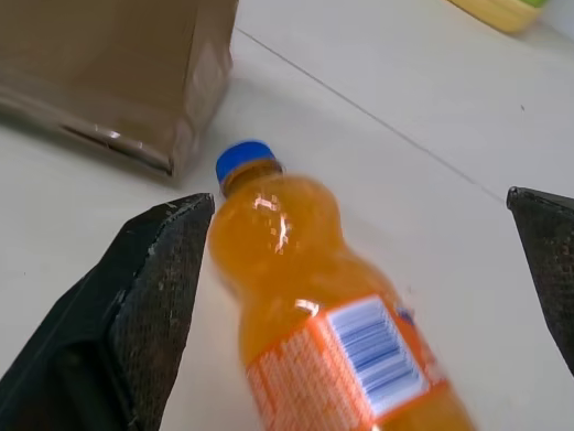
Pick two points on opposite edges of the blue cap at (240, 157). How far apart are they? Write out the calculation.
Actual size ≈ 2.6 cm
Endpoints: (216, 168), (268, 146)
Size in the image = √((268 − 216)² + (168 − 146)²) = 56 px
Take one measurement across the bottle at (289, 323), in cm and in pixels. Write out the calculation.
Actual size ≈ 5.8 cm
Endpoints: (240, 352), (380, 272)
Size in the image = √((380 − 240)² + (352 − 272)²) = 161 px
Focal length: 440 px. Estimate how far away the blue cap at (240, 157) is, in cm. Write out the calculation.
Distance = focal length × actual size ÷ size in the image = 440 × 2.6 ÷ 56 = 20.4 cm
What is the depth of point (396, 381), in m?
0.130
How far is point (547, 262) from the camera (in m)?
0.086
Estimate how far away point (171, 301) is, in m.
0.076
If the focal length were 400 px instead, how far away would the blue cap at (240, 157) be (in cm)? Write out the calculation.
Distance = focal length × actual size ÷ size in the image = 400 × 2.6 ÷ 56 = 18.6 cm
